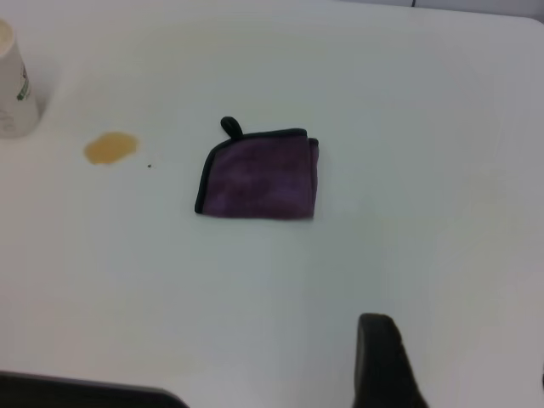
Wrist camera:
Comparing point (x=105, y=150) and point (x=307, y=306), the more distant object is point (x=105, y=150).
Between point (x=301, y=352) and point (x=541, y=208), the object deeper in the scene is point (x=541, y=208).
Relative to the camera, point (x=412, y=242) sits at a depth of 54.9 centimetres.
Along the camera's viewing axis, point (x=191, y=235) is 55.2 centimetres out.
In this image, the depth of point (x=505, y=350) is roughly 48.8 centimetres.
